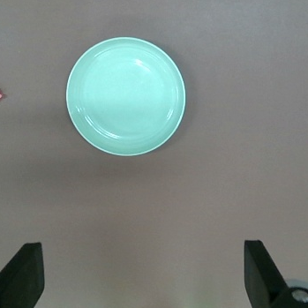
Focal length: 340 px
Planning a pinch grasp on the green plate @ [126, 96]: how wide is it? 20 cm
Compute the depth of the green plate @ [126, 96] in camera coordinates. 59 cm
